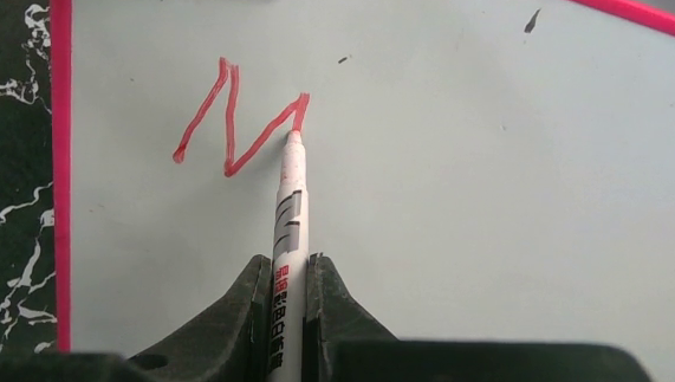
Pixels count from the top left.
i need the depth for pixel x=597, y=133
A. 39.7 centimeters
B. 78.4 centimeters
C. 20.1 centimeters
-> C
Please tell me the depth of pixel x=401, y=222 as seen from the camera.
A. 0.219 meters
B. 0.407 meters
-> A
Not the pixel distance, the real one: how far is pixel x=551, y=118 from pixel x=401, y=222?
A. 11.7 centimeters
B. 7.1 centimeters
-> B
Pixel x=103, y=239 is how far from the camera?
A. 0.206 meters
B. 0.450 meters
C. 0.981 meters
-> A
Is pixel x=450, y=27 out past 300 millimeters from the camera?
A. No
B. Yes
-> A
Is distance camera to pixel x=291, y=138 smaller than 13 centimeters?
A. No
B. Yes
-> A
